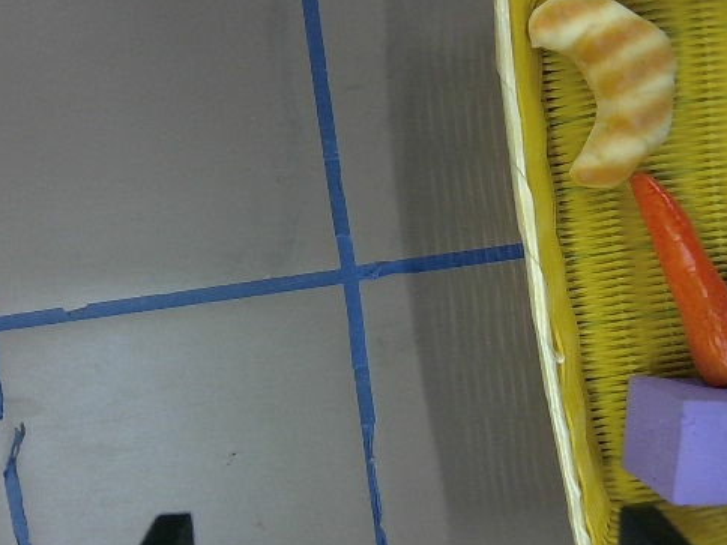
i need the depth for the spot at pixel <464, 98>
44.6 centimetres
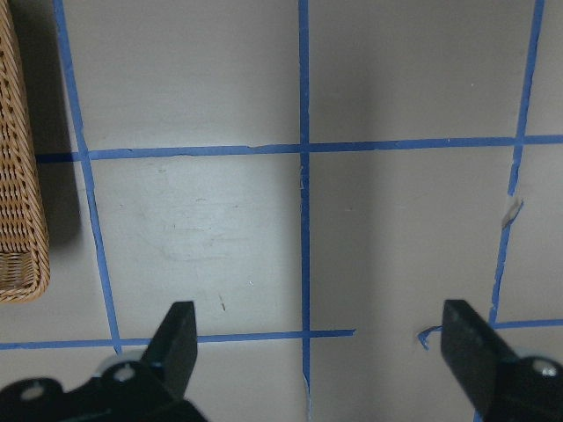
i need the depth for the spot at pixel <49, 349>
50.8 centimetres
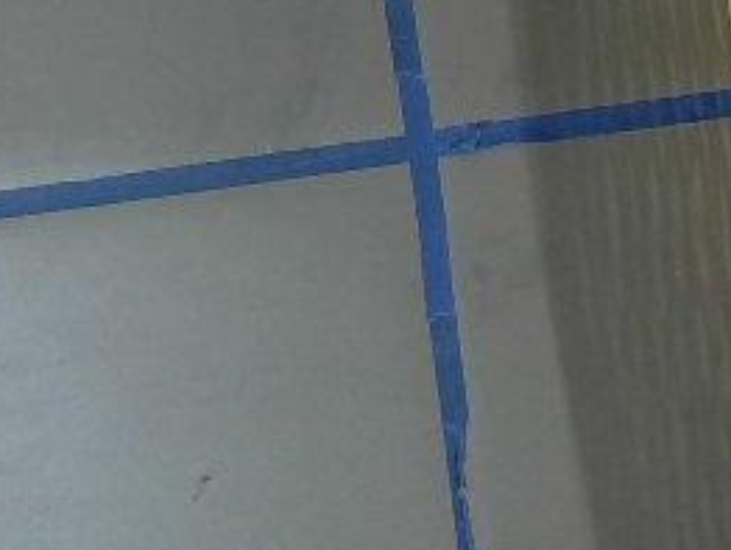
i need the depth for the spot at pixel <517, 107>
44.8 centimetres
